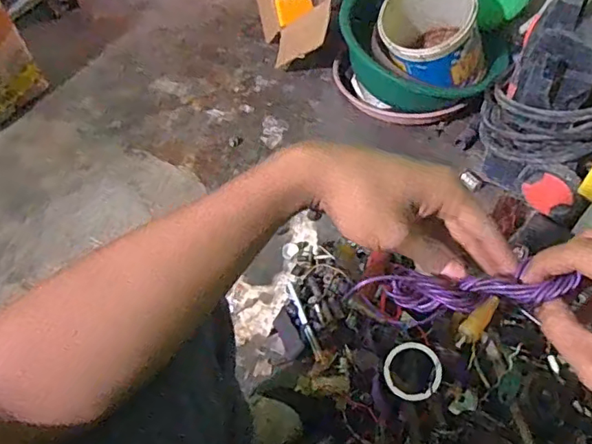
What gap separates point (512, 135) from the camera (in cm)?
92.2

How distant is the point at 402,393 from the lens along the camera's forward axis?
2.411 feet

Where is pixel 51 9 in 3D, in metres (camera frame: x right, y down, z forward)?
(-0.639, -0.557, 1.379)

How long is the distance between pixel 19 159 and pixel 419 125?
0.853 m

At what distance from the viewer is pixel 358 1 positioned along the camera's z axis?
3.511ft

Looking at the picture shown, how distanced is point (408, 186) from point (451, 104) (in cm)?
81.7

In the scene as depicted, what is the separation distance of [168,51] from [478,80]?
0.736 metres

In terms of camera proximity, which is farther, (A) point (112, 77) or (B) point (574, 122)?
(A) point (112, 77)

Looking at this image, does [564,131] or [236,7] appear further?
[236,7]

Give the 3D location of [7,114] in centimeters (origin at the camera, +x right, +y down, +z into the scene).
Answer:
(-62.7, -23.5, 115.2)

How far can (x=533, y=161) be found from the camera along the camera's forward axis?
923mm

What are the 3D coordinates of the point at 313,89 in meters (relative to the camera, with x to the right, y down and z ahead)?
(0.041, -0.302, 1.184)

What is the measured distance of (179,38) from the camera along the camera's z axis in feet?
4.312

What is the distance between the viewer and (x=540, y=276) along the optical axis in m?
0.311

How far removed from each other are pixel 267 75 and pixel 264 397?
0.757 metres

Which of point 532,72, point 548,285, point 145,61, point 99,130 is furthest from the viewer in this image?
point 145,61

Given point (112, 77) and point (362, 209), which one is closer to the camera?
point (362, 209)

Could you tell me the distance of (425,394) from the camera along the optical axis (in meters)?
0.728

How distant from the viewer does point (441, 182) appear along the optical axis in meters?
0.323

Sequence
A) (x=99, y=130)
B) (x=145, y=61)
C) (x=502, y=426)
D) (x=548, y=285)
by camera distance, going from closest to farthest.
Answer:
(x=548, y=285) < (x=502, y=426) < (x=99, y=130) < (x=145, y=61)

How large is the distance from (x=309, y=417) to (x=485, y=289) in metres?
0.525

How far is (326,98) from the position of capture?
3.858ft

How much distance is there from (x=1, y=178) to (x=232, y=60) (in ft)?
1.893
